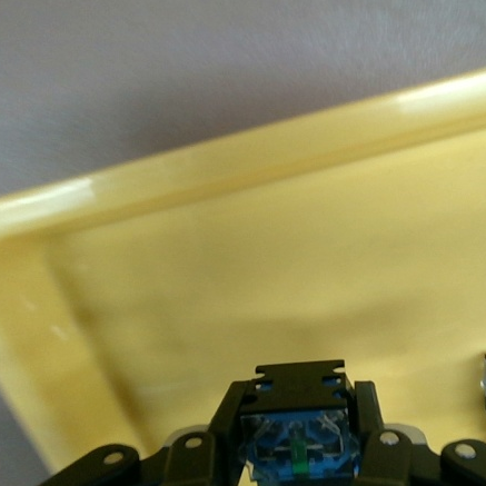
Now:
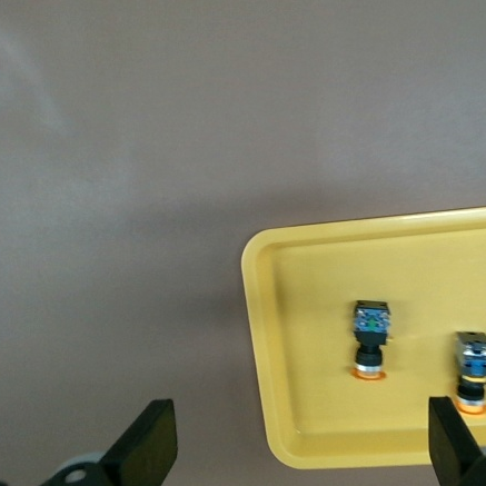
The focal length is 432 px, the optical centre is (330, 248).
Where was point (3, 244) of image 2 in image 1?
out of view
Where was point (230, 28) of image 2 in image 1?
out of view
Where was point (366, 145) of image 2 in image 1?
out of view
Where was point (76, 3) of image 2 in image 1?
out of view
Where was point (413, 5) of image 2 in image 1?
out of view
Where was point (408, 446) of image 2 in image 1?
out of view
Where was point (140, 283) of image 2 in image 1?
out of view
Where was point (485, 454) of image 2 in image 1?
on the gripper
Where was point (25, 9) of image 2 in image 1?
out of view
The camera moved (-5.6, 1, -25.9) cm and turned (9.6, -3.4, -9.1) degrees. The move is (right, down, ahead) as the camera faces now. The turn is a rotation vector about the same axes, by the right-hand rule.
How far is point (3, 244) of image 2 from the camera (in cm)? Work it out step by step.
Match in image 1: out of view, so can't triangulate
Estimated depth ≈ 48.6 cm
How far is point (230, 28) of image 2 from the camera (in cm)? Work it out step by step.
Match in image 1: out of view, so can't triangulate
Estimated depth ≈ 42.4 cm
